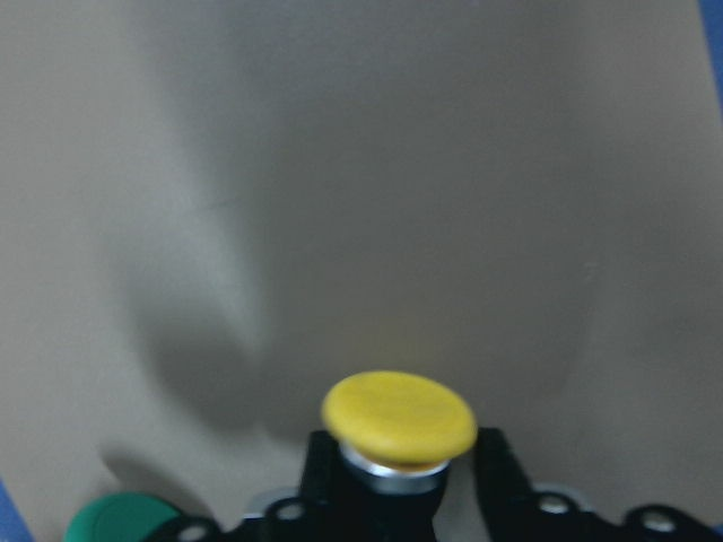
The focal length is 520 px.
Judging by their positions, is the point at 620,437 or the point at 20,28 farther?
the point at 620,437

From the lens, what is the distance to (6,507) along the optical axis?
163 millimetres

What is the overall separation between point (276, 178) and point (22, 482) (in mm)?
124

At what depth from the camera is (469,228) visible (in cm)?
15.1

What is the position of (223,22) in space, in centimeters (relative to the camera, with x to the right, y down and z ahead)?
(-3.7, -6.6, 13.8)

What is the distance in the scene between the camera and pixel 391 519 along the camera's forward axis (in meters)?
0.11

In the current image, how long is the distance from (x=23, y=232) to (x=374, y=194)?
100mm

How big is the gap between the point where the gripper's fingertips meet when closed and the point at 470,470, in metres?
0.02

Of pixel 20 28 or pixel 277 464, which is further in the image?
pixel 277 464

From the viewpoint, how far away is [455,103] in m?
0.14

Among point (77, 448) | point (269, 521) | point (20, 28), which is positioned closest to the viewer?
point (269, 521)

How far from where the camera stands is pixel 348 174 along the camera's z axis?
14.7cm

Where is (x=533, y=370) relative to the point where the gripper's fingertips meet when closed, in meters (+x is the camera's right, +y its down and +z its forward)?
(0.039, -0.027, 0.000)

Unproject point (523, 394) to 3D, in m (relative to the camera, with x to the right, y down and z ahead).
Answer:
(0.049, 0.038, 0.162)

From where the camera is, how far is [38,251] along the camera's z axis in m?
0.15

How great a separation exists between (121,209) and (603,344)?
5.80 inches

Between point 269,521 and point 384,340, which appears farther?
point 384,340

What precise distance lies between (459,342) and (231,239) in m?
0.07

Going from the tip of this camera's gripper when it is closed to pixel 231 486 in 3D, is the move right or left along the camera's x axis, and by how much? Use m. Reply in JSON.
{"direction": "left", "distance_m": 0.054}

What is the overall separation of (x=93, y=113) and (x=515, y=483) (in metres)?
0.14

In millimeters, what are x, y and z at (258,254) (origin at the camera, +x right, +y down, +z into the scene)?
(-31, -5, 151)

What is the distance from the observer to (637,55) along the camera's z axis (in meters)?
0.14

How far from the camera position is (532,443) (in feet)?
0.54

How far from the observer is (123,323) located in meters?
0.15

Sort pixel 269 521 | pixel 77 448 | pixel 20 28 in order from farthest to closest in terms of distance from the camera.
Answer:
pixel 77 448
pixel 20 28
pixel 269 521

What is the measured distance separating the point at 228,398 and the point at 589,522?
0.10 m
